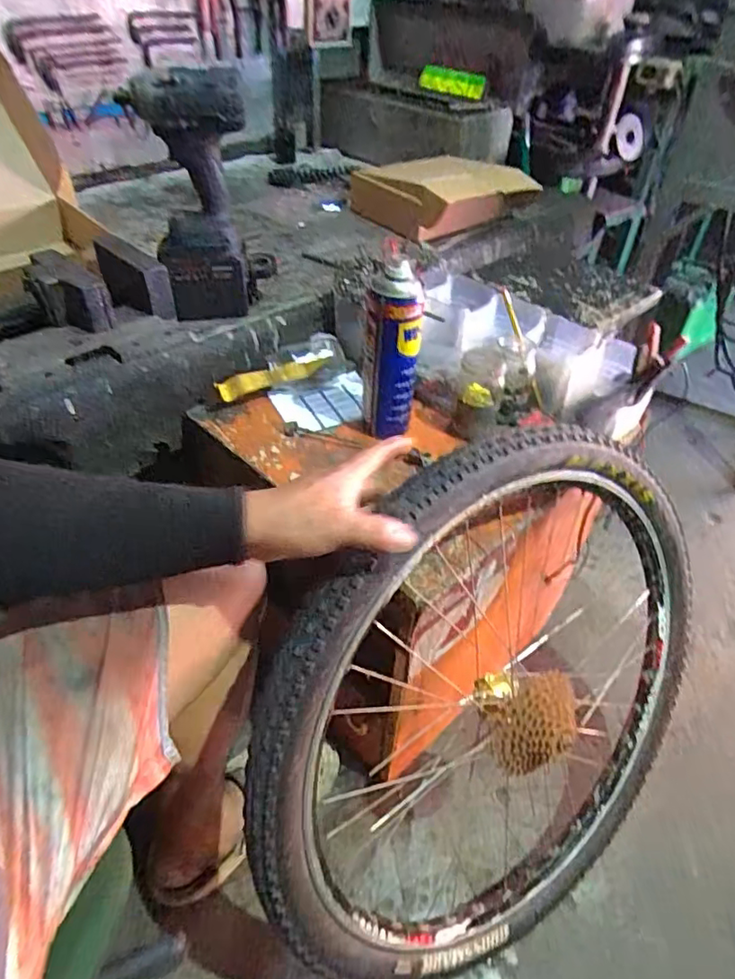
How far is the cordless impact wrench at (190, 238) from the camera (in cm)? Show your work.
Edge pixels: (174, 67), (206, 320)
True size across the line of sight ~ 33.6 cm
Size in pixels = sqrt((206 - 174)**2 + (320 - 67)**2) = 255 px
Focal length ~ 580 px
Depth = focal length * true size / size in pixels = 580 * 33.6 / 255 = 76.4 cm
